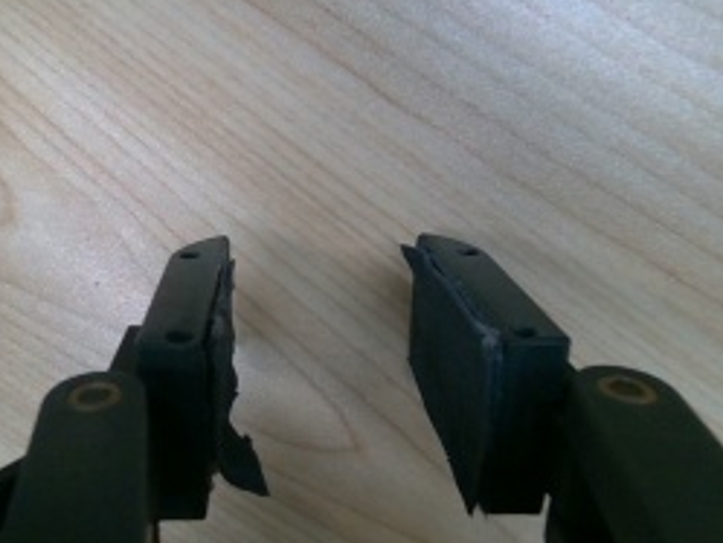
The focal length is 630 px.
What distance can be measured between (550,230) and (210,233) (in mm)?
60

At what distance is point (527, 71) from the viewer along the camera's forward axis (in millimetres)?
111

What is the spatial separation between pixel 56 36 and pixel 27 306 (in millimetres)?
49

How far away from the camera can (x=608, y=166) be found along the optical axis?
114 mm

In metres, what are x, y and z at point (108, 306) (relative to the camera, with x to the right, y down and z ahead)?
(-0.046, 0.006, 0.111)

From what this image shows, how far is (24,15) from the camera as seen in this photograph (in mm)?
101

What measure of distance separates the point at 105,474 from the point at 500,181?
8.2 cm

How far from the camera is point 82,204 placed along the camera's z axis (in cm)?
10.8

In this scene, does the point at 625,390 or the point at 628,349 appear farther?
the point at 628,349

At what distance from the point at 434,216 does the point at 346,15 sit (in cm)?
3.8

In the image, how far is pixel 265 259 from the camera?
0.367ft

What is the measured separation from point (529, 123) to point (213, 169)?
5.5 centimetres

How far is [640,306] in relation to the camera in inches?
4.68

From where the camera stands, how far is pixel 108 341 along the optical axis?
4.40 inches

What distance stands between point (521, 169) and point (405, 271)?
0.087ft

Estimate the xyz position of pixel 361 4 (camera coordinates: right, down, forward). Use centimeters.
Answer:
(0.0, -4.6, 10.6)

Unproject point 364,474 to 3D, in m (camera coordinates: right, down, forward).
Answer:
(0.000, 0.038, 0.120)

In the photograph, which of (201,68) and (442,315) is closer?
(442,315)

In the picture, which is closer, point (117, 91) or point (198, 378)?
point (198, 378)

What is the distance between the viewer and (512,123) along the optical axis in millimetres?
112

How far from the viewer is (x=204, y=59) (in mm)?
106
